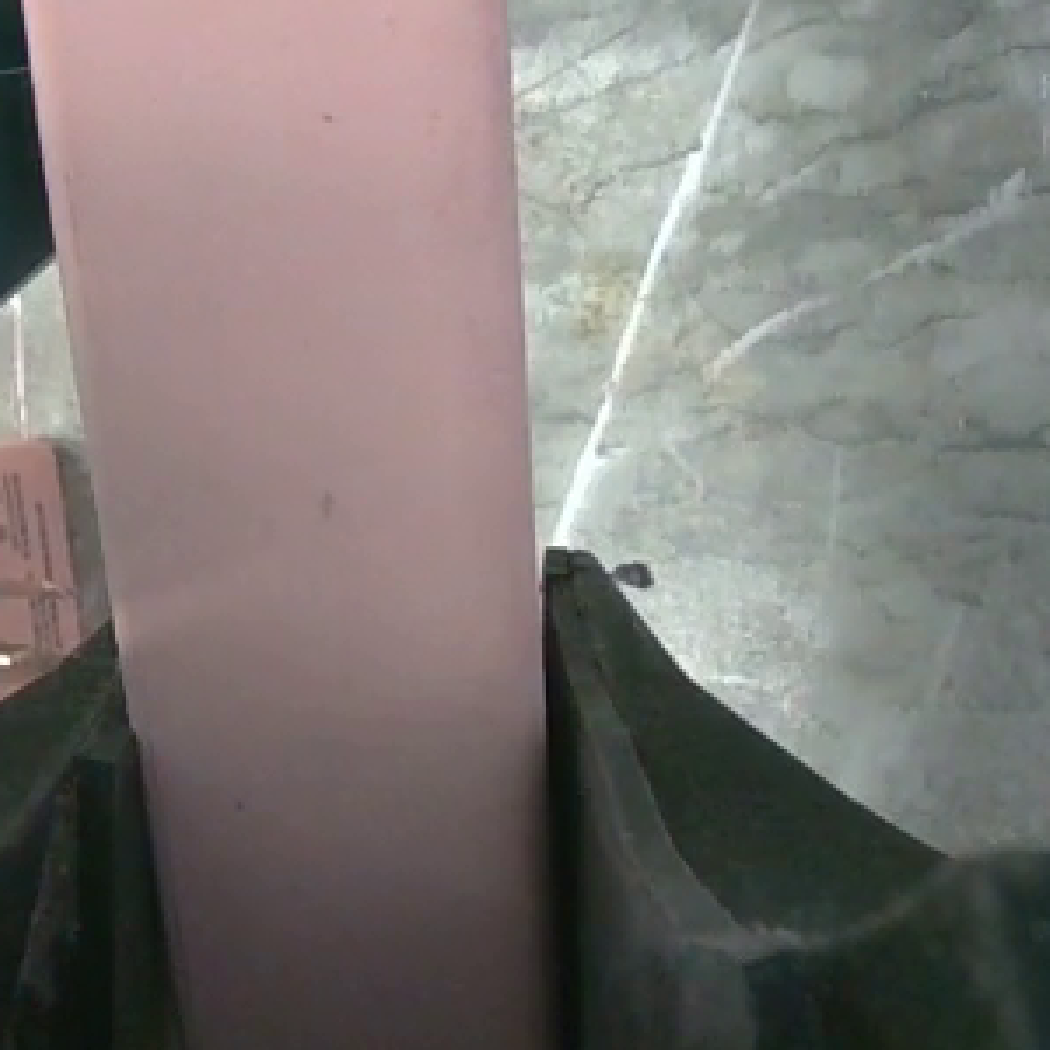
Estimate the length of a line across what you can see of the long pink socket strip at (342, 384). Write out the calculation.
True span ≈ 2.6 cm
Edges: (80, 403), (523, 372)
Apparent span = √((523 - 80)² + (403 - 372)²) = 444 px
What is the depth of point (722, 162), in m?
0.193
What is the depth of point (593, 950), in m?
0.091
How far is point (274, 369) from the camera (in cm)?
8.8
